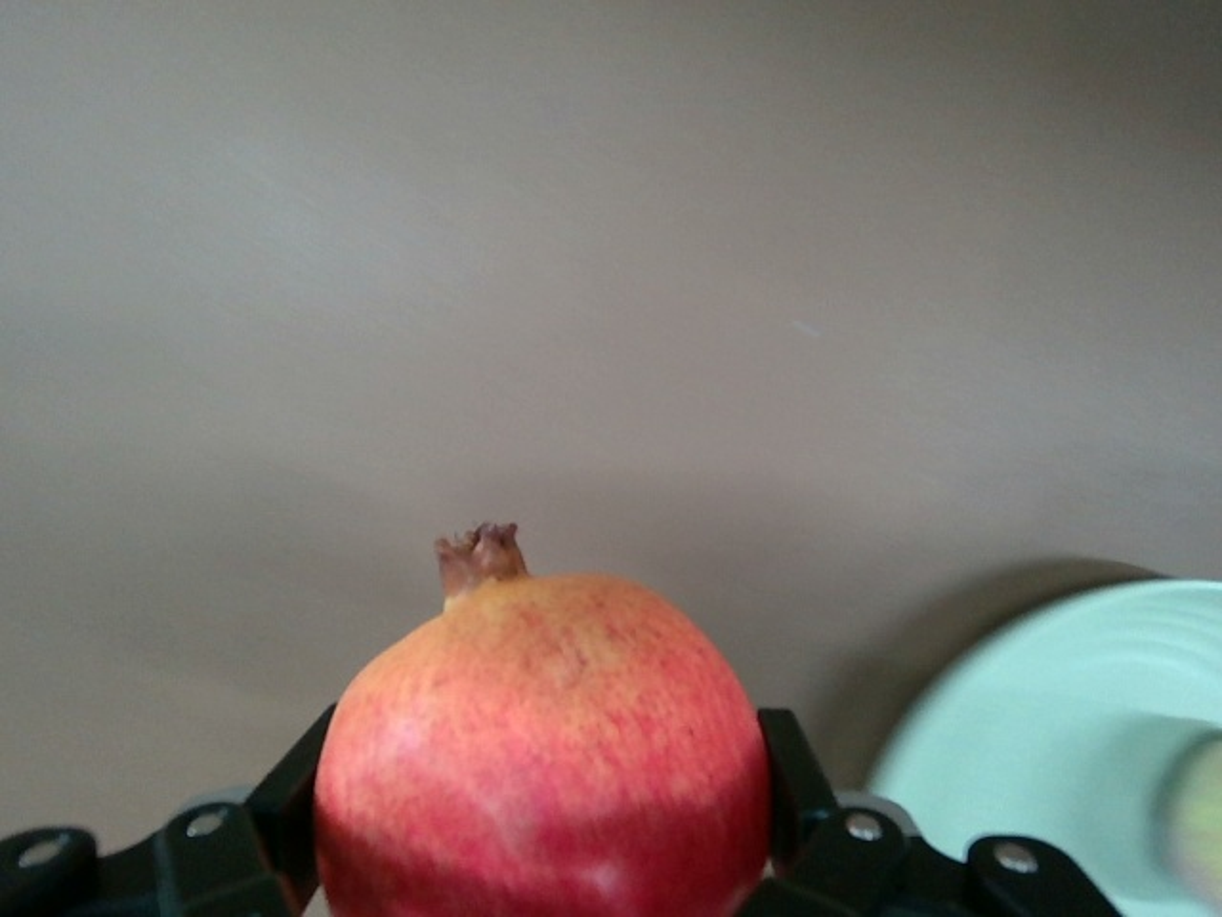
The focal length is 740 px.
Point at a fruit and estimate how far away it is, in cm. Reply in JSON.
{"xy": [548, 753], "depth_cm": 10.9}
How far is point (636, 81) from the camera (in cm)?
26.3
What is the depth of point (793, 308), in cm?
27.4
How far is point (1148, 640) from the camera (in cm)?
28.4
